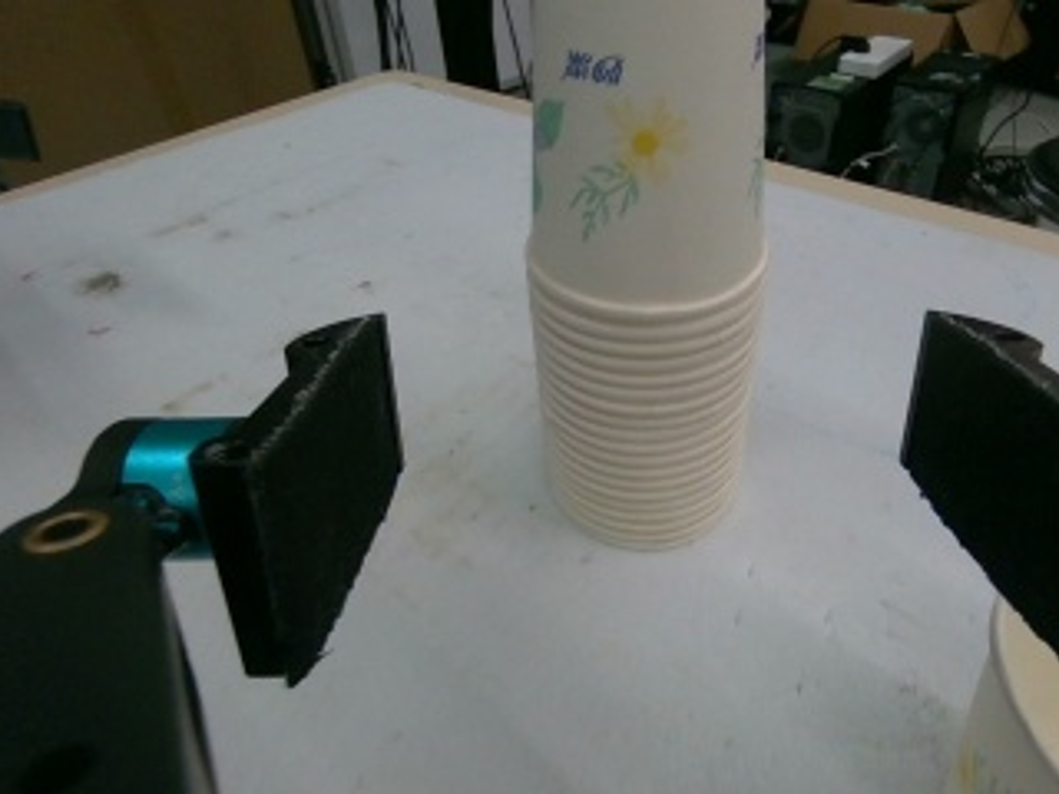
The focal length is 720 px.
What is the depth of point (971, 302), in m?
0.360
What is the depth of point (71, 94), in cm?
158.6
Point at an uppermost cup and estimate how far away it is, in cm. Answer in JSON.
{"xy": [646, 64], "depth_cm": 15.4}
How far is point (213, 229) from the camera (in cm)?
45.8
